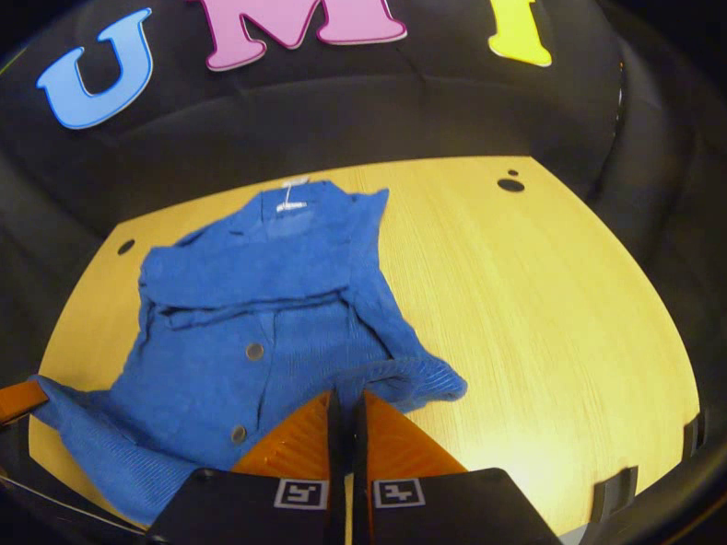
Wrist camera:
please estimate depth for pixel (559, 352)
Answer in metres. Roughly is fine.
About 0.27 metres.

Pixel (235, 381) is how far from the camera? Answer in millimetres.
About 267 millimetres.

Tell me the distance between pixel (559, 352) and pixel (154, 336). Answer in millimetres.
About 506 millimetres.

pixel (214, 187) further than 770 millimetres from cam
No.

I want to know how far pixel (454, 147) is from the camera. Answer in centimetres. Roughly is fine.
About 56 centimetres.

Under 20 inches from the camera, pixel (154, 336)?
Yes.

